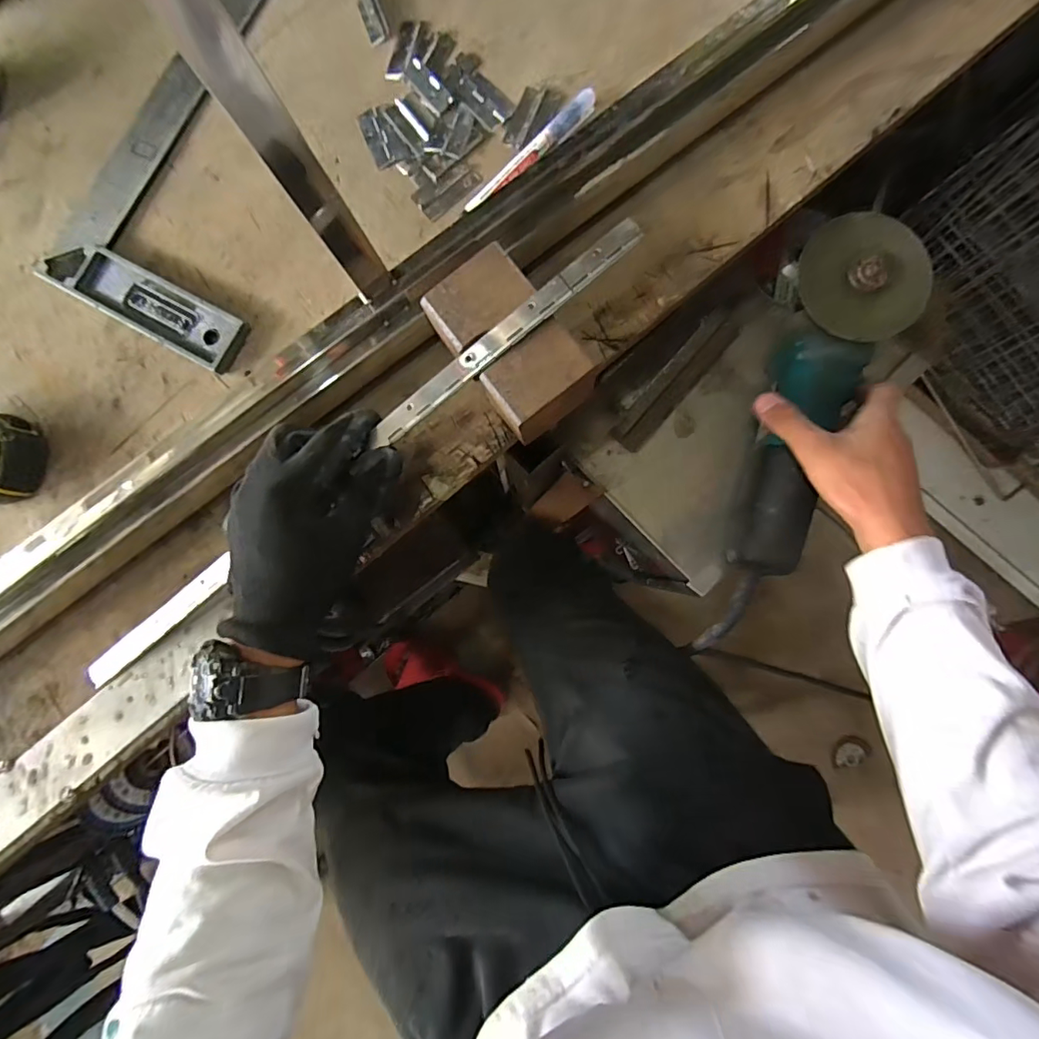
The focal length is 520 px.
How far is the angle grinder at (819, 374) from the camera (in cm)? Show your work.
Endpoints: (902, 221), (687, 648)
Real span ≈ 41.1 cm
Span in the image = sqrt((902 - 687)^2 + (648 - 221)^2) = 478 px
Distance from the camera = focal length * real span / span in the image = 520 * 41.1 / 478 = 44.7 cm
